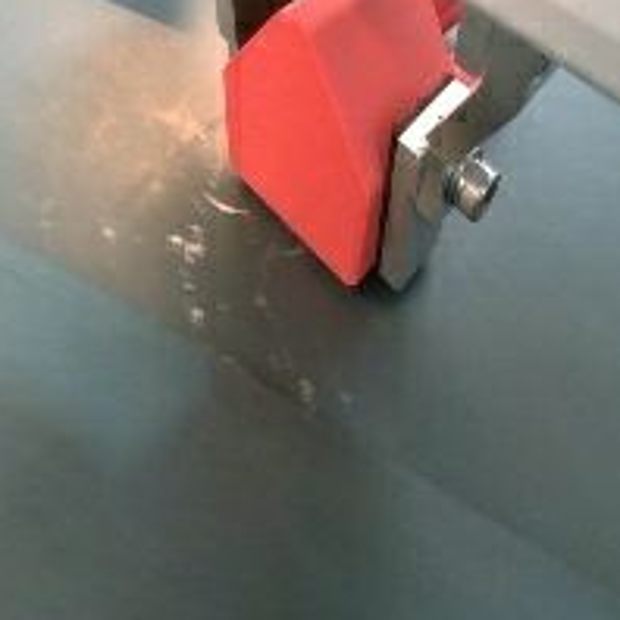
(1) Can you estimate how far the spot at <618, 358> is from the spot at <352, 339> in inches?
Solution: 2.9
(2) Can you estimate how far the spot at <521, 436> is from the spot at <170, 32> in inches?
Solution: 6.2
(3) Can you estimate how far the spot at <336, 380> is from the spot at <352, 108> in inches?
Solution: 2.0
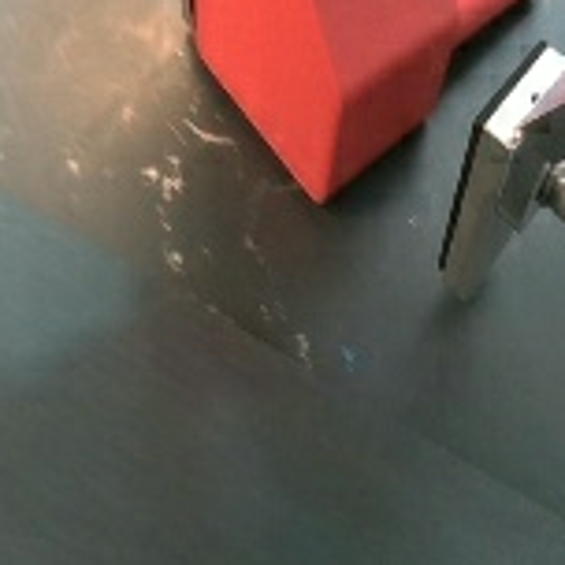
(4) Can you estimate how far the spot at <384, 314> is from the spot at <358, 473> in inches?
Solution: 1.4
(5) Can you estimate how far the spot at <351, 143> is from the spot at <154, 146> in inches?
Solution: 2.1
(6) Can you estimate how far the spot at <280, 210> is from the spot at <87, 213> in inches?
Solution: 1.9
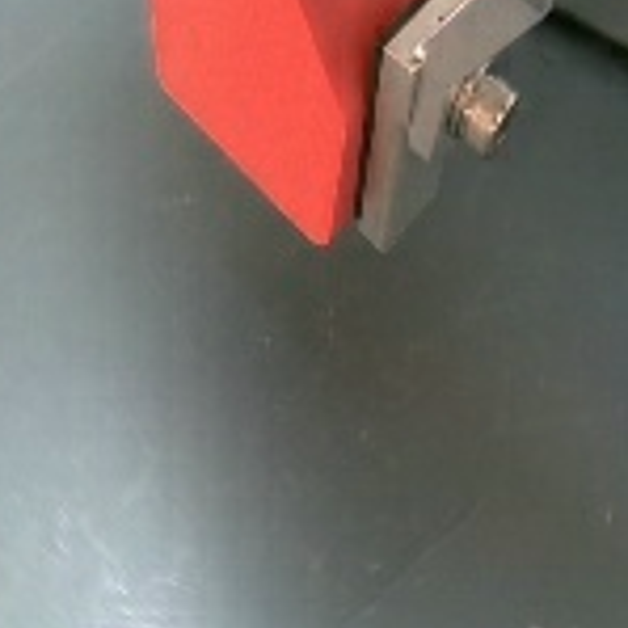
(7) Can you estimate how far the spot at <373, 347> is from the spot at <48, 314> in inches?
Solution: 3.5
(8) Can you estimate how far the spot at <90, 297> is from the spot at <128, 486> in inches?
Solution: 1.7
(9) Can you estimate how far the spot at <124, 191> is from the spot at <566, 343> in inches?
Solution: 5.2
